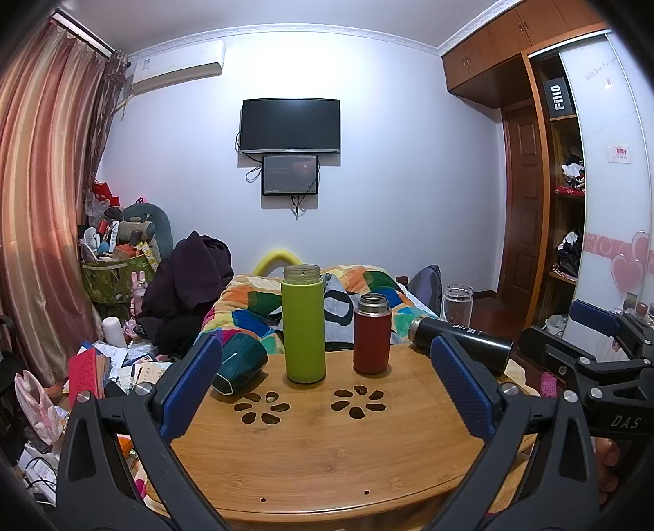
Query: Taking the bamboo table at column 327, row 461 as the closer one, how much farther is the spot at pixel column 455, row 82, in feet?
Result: 4.6
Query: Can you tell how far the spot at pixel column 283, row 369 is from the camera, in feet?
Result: 1.3
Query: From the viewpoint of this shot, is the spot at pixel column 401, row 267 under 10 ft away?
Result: Yes.
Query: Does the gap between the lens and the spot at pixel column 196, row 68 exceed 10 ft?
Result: No.
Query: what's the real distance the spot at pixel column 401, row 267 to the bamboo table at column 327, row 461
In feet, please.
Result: 6.4
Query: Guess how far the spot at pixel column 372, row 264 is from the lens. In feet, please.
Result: 6.6
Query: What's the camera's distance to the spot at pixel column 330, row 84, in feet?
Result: 5.3
